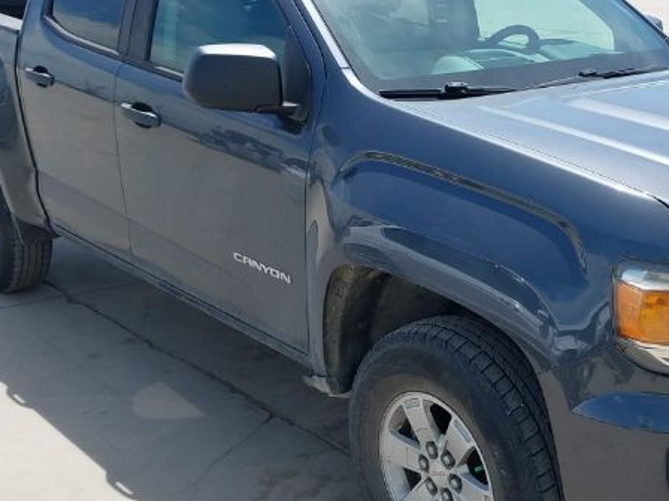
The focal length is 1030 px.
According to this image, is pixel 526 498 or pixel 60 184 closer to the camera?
pixel 526 498

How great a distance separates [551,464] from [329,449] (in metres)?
1.51

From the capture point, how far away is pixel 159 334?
5.00 m

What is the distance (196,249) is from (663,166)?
1845mm

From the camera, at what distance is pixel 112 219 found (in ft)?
13.9

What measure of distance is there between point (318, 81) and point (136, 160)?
111 cm

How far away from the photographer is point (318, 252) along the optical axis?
3.06m

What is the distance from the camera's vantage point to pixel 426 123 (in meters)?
2.75

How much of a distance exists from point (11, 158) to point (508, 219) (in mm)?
3148

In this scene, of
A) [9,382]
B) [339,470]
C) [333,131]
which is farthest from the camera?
[9,382]

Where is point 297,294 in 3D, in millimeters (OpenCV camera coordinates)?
(-112, 138, 3252)

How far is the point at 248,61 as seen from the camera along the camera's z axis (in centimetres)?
298

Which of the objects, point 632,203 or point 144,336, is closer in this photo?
point 632,203

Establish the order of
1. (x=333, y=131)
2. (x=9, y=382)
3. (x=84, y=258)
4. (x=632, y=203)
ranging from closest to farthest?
(x=632, y=203), (x=333, y=131), (x=9, y=382), (x=84, y=258)

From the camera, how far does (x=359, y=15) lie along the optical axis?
129 inches

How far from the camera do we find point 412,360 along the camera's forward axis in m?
2.70

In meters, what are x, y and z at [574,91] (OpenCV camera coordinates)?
(0.73, -0.49, 3.10)

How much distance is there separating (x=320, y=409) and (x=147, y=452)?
69 centimetres

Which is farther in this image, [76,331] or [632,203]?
[76,331]

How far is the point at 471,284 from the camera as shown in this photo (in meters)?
2.50

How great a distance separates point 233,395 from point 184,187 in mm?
1038

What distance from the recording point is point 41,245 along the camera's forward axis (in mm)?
5355

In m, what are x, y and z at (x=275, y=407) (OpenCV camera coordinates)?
(-0.23, 0.63, 4.19)
